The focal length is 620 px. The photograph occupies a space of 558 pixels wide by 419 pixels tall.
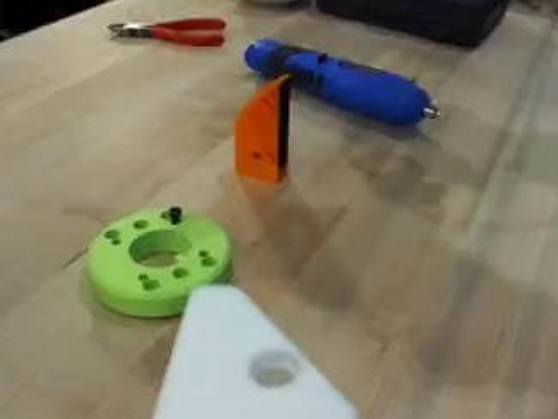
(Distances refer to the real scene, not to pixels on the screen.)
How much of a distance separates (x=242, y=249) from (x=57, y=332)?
12.7 centimetres

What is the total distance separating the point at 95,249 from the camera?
0.407 meters

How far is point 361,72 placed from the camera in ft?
1.945

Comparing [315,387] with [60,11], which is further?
[60,11]

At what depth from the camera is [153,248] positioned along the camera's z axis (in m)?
0.427

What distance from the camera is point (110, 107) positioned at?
23.85 inches

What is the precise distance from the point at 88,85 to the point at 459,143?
0.367 meters

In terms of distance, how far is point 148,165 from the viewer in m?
0.527

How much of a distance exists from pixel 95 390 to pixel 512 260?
288 millimetres

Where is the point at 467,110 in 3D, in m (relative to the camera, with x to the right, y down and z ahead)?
(0.196, -0.103, 0.631)

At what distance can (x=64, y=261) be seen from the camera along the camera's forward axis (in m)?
0.427

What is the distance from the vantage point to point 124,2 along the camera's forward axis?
33.21 inches

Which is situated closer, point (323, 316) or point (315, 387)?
point (315, 387)

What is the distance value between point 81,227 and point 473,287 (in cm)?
27.6

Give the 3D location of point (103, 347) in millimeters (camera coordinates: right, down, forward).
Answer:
(-98, 79, 368)

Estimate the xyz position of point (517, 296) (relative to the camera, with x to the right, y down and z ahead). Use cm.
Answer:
(16.1, 5.9, 40.7)

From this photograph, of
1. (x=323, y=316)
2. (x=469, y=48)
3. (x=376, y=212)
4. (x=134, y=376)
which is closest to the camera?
(x=134, y=376)

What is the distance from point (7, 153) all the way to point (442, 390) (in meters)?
0.392

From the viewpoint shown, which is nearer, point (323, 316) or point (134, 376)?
point (134, 376)

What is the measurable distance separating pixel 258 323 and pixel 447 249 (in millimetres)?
327

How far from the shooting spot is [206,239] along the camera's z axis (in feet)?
1.364

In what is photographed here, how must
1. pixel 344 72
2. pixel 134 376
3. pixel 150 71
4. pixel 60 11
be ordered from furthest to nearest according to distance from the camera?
pixel 60 11 → pixel 150 71 → pixel 344 72 → pixel 134 376

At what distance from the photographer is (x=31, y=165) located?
52.2cm
